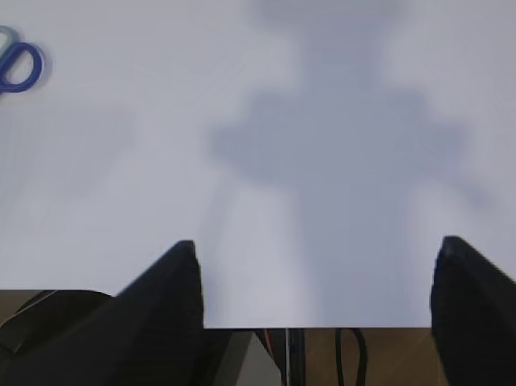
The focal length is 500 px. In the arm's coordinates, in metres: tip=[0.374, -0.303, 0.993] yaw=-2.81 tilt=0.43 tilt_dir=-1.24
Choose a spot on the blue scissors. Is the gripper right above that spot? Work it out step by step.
Blue scissors: pixel (5, 59)
Where the gripper would land: (308, 188)
Gap right in the picture ~ -0.198 m
Gap up in the picture ~ 0.087 m
Picture right, in the arm's axes = (cos(yaw), sin(yaw)) = (cos(-2.81), sin(-2.81)) = (-0.946, -0.326)
Picture up, in the arm's axes = (-sin(yaw), cos(yaw)) = (0.326, -0.946)
Move = gap right * picture right + gap up * picture up = -0.198 * (-0.946, -0.326) + 0.087 * (0.326, -0.946) = (0.216, -0.018) m
Goal = tip + move = (0.374, -0.303) + (0.216, -0.018) = (0.590, -0.321) m
Length of the move = sqrt(0.216**2 + (-0.018)**2) = 0.217 m
Lined up (within 0.02 m)? 0.217 >= 0.02, so no
